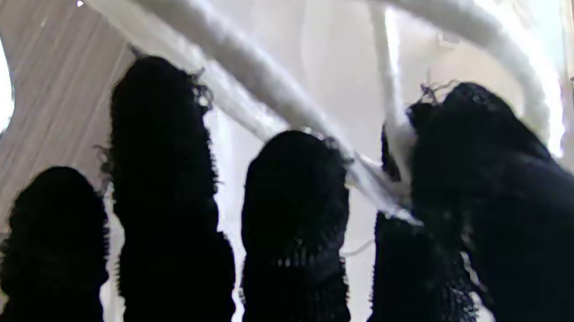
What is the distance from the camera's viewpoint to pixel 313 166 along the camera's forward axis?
90 mm

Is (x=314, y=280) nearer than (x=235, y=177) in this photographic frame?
Yes

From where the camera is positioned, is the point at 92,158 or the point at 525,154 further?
the point at 92,158

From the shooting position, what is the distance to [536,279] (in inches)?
2.47

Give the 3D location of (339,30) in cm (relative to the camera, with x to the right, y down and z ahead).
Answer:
(6.8, -17.4, 63.3)

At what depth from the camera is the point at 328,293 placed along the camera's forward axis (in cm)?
9.4

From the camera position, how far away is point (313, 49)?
625mm

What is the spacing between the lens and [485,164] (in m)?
0.074

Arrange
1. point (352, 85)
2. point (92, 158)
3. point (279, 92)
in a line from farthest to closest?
1. point (352, 85)
2. point (92, 158)
3. point (279, 92)

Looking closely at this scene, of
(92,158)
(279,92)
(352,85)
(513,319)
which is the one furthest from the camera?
(352,85)

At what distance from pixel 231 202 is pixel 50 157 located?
0.225 metres

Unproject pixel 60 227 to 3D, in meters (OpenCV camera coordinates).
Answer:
(-0.048, 0.014, 0.092)

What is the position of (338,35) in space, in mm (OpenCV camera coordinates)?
(67, -167, 632)

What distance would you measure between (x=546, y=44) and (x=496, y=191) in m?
0.731

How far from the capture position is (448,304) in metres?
0.102

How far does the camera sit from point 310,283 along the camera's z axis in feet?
0.305

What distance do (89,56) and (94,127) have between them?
78 mm

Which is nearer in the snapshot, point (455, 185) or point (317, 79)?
point (455, 185)

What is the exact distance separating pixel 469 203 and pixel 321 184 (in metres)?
0.028

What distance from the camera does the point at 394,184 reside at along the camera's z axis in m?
0.099

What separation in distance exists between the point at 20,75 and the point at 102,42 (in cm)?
13.6

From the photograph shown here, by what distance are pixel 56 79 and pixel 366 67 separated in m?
0.411

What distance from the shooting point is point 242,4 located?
63.7cm
